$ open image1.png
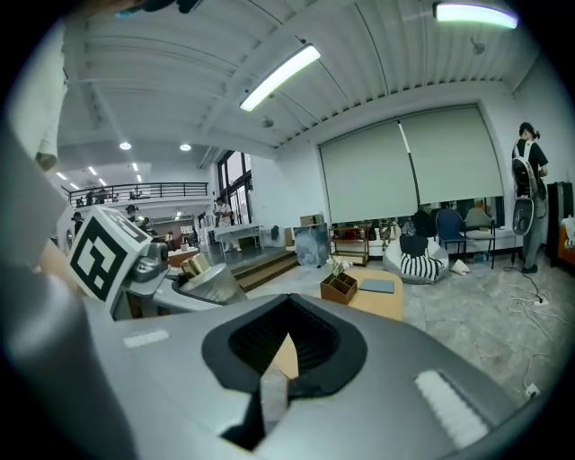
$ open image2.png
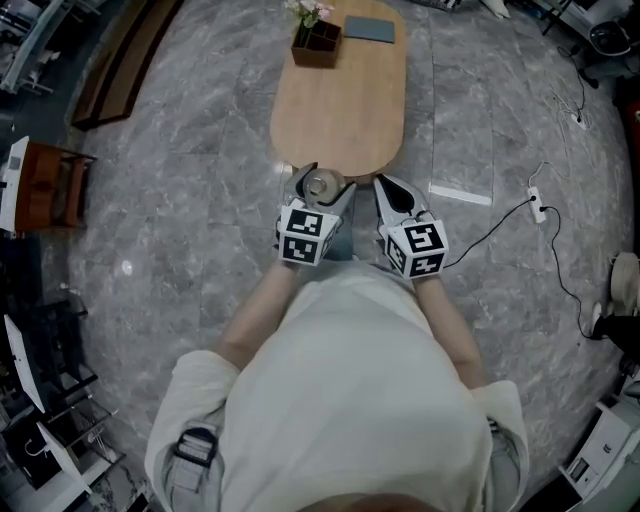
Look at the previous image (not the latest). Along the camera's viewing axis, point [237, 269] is 7.4 ft out.
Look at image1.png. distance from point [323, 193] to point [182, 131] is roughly 9.2 ft
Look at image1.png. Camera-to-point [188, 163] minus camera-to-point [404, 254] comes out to 15.0 ft.
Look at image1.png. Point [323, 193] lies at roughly 8.8 ft from the camera.
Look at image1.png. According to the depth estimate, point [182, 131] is 5.2 ft from the camera.
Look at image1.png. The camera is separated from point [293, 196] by 10.2 ft.
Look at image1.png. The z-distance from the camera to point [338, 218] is 8.8 ft.
